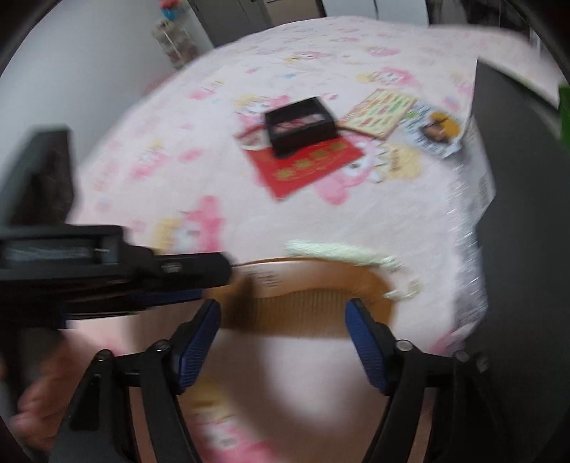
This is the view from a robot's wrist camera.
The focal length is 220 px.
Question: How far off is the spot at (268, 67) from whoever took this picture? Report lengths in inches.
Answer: Somewhere near 13.7 in.

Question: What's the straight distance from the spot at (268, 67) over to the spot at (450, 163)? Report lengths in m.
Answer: It's about 0.402 m.

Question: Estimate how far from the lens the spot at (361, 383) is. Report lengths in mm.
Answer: About 106 mm from the camera.

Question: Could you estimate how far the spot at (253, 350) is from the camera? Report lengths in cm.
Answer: It's about 13.8 cm away.

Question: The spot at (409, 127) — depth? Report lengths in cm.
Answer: Somewhere near 17.3 cm.

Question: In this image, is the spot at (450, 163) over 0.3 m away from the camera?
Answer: no

